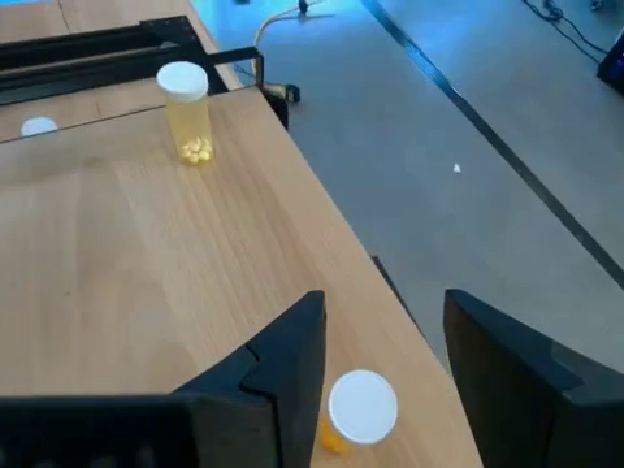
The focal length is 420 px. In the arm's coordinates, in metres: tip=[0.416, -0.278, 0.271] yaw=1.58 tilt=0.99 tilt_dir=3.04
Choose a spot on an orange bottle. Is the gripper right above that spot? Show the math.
Orange bottle: at (356, 414)
Where the gripper would land: (349, 380)
Offset right in the image ≈ 0.003 m
Offset up in the image ≈ -0.012 m
Image right, in the arm's axes = (cos(yaw), sin(yaw)) = (cos(1.58), sin(1.58)) = (-0.009, 1.000)
Image up, in the arm's axes = (-sin(yaw), cos(yaw)) = (-1.000, -0.009)
Move = offset right · image right + offset up · image up = 0.003 · (-0.009, 1.000) + (-0.012) · (-1.000, -0.009) = (0.012, 0.003) m
Target = tip + move = (0.416, -0.278) + (0.012, 0.003) = (0.428, -0.275) m
Distance to move = √(0.012² + 0.003²) = 0.012 m
Lined up (within 0.02 m)? 0.012 < 0.02, so yes
